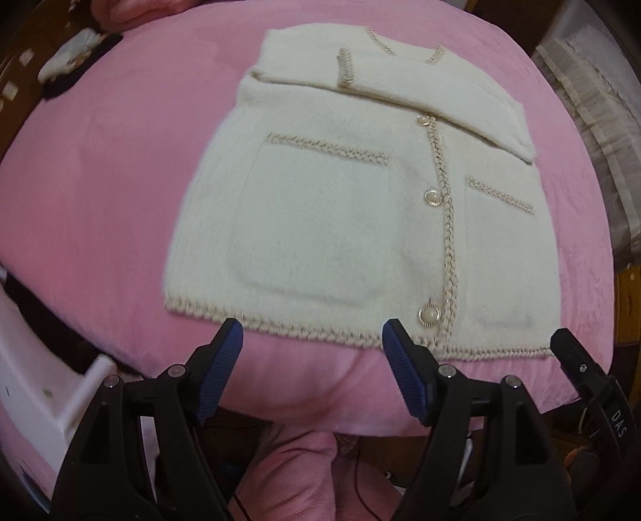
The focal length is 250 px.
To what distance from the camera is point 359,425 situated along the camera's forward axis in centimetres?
24.1

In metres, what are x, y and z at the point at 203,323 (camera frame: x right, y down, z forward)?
(-0.123, 0.062, 0.246)

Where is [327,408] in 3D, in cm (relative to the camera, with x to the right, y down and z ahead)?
(1.2, 15.4, 23.9)

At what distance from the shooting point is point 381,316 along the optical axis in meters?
0.252

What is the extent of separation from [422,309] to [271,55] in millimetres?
488

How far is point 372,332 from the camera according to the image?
24.7 centimetres

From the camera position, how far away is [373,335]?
0.247m

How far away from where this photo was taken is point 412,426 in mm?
236

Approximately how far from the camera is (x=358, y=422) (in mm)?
240

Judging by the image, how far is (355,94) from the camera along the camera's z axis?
1.044ft

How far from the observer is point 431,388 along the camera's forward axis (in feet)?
0.245
